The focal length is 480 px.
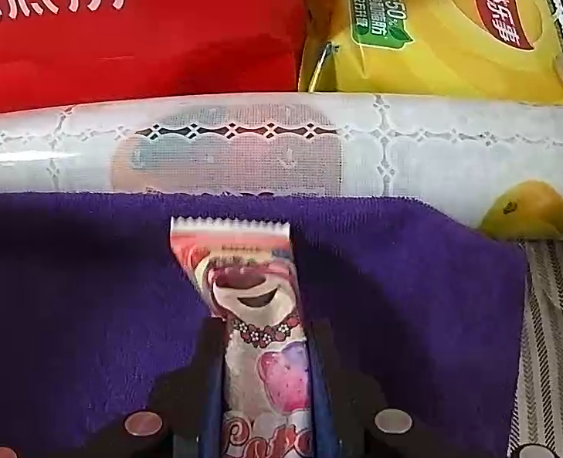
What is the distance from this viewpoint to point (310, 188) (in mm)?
163

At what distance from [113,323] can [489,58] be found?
0.201 m

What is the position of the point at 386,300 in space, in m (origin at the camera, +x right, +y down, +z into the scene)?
(0.035, 0.024, 0.154)

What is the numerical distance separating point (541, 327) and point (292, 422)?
0.125 metres

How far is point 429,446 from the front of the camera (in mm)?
75

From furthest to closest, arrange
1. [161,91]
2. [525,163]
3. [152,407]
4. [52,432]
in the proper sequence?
[161,91] → [525,163] → [52,432] → [152,407]

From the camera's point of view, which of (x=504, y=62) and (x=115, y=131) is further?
(x=504, y=62)

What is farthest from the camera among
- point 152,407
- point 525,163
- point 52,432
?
point 525,163

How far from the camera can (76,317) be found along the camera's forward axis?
0.168 meters

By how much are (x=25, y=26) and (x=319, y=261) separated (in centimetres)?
16.0

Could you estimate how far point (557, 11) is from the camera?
0.713 feet

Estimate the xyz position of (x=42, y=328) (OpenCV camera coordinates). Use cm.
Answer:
(-9.2, 3.9, 16.5)

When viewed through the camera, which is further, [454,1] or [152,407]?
[454,1]

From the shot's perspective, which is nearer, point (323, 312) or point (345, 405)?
point (345, 405)

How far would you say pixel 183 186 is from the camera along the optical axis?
0.164 metres

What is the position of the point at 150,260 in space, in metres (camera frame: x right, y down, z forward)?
(-0.048, 0.012, 0.171)

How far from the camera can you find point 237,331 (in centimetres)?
11.4

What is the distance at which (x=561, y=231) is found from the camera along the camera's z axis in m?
0.172

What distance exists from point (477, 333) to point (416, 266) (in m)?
0.030

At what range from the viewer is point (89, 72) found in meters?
0.193

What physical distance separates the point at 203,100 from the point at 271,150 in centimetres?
3.6

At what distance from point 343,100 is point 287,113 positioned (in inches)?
0.89

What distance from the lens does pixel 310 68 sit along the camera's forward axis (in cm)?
20.0
